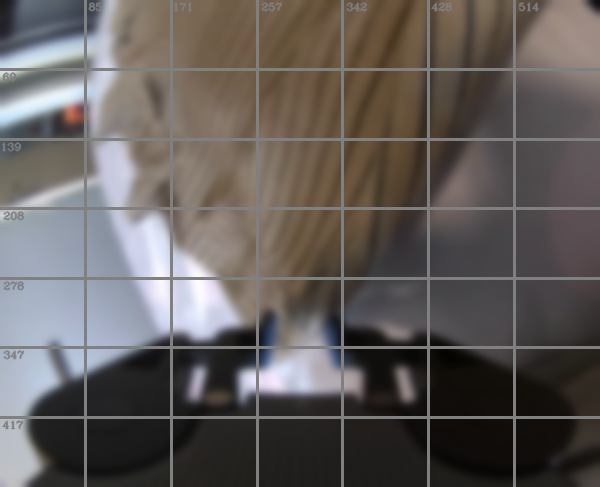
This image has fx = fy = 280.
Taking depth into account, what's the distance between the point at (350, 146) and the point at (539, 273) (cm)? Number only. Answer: 10.2
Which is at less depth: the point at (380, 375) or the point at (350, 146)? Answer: point at (380, 375)
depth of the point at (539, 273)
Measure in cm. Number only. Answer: 8.4
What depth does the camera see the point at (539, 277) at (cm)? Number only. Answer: 8.5
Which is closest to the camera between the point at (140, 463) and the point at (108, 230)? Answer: point at (140, 463)
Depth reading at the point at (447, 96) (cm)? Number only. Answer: 7.8
